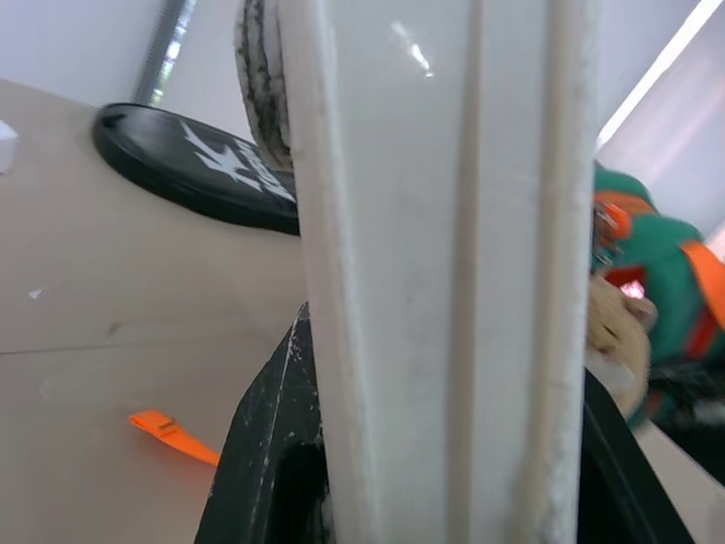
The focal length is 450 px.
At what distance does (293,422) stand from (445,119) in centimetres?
4.6

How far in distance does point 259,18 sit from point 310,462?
0.063 metres

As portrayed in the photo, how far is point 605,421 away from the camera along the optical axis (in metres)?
0.068

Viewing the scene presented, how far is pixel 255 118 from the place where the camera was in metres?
0.067

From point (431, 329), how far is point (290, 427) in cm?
2.4

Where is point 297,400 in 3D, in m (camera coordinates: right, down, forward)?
(-0.009, 0.018, 0.064)

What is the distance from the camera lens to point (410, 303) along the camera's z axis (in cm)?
5.9

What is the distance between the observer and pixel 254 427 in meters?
0.062

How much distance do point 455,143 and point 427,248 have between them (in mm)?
14

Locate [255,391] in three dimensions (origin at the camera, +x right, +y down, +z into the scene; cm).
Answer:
(-1.6, 1.8, 6.6)

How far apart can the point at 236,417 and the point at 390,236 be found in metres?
0.034

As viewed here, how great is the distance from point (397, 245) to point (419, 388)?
19mm

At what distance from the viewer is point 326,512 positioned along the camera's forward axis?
2.45 inches

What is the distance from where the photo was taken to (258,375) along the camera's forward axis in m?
0.068

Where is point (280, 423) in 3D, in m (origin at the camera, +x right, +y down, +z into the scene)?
(-0.011, 0.021, 0.062)

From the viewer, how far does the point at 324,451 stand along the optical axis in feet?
0.201

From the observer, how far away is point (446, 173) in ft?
0.191

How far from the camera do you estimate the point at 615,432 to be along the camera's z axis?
6.6 centimetres
